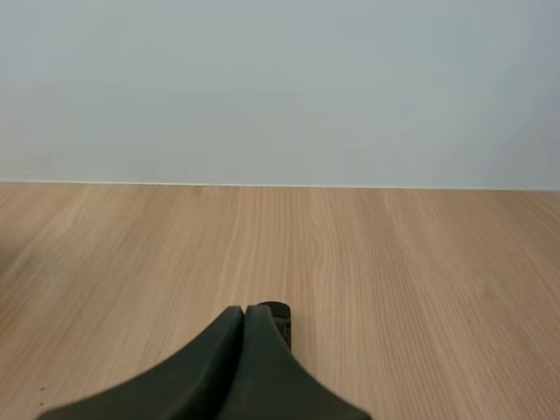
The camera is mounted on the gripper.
(1) Given the point at x=531, y=79 and the point at x=202, y=358, return the one farther from the camera.
Solution: The point at x=531, y=79.
(2) Given the point at x=265, y=246 and the point at x=307, y=159, return the one farther from the camera.
Solution: The point at x=307, y=159.
(3) Given the point at x=147, y=59 and the point at x=310, y=338, return the one farther from the camera.
Solution: The point at x=147, y=59.
(4) Depth of the point at x=420, y=266 from the viewer?
Solution: 32.3 centimetres.
(5) Could you work out the distance between the point at x=531, y=79 and the point at x=307, y=159?
Solution: 23.9 centimetres.
(6) Tell me how far it is between the point at x=202, y=358 and the point at x=310, y=338.
Solution: 19.6 centimetres.
